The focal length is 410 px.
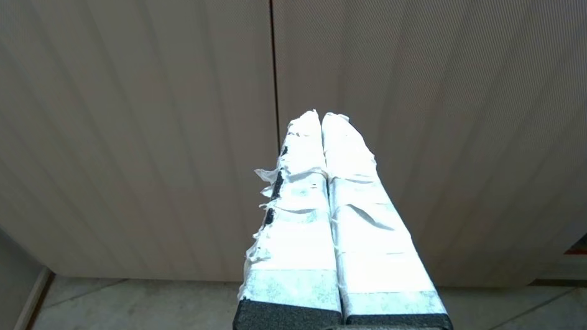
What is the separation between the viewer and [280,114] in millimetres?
392

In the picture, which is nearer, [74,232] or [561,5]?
[561,5]

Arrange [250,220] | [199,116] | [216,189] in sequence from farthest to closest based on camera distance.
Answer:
[250,220] → [216,189] → [199,116]

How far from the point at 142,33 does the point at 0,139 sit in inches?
9.71

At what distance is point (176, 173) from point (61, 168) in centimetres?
13.8

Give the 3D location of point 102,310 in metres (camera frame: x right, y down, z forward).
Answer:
(-0.357, 0.271, 0.753)

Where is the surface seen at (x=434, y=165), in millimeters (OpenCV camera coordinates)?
(156, 0, 449)

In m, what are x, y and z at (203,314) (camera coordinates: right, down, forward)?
(-0.166, 0.274, 0.746)

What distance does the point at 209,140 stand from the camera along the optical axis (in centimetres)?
42.4

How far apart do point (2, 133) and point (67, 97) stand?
0.114m

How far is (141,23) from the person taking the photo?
31.4 cm

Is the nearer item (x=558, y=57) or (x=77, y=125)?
(x=558, y=57)

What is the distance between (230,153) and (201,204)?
0.117 m

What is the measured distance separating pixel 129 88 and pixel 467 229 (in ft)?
1.522

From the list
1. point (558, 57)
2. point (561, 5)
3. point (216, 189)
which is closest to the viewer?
point (561, 5)

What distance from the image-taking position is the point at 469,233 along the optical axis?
571mm

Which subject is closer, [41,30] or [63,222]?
[41,30]

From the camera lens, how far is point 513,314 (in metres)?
0.741

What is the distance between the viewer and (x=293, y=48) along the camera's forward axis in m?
0.330

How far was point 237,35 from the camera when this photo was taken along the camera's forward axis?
321mm

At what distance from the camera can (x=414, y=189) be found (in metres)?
0.488

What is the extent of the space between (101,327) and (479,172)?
687 millimetres

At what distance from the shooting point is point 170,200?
52.2cm
